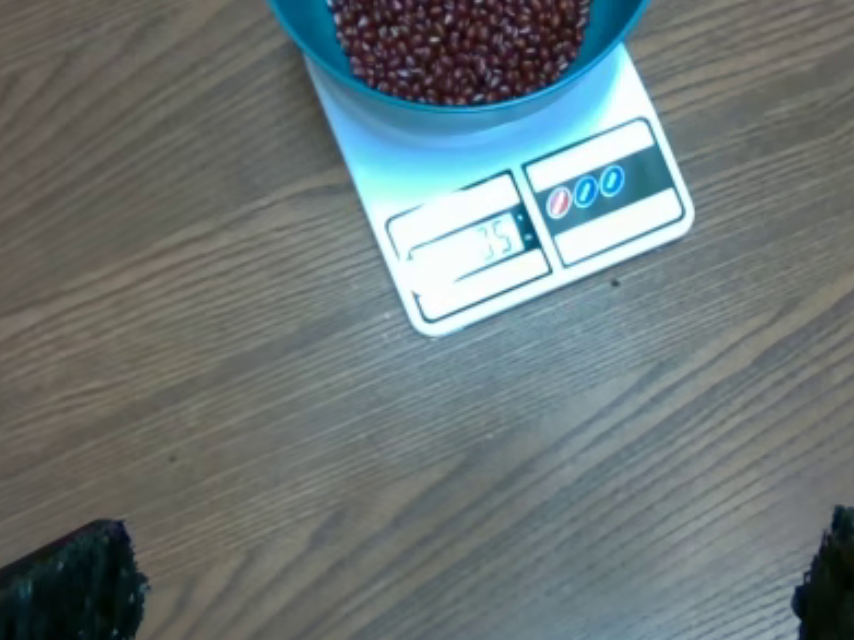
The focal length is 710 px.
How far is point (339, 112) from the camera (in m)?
0.353
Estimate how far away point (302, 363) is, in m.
0.362
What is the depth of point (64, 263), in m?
0.368
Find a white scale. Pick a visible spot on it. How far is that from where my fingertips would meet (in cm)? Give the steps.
Where the fingertips would meet: pixel (479, 563), depth ≈ 9.5 cm
White scale: pixel (512, 208), depth ≈ 35.2 cm
Forward = object depth − fingertip depth = 35.2 − 9.5 = 25.7 cm
Right of the fingertips ≈ 1.3 cm
Down from the fingertips ≈ -8.5 cm
Total distance = √(forward² + right² + down²) = √(25.7² + 1.3² + (-8.5)²) = 27.1 cm
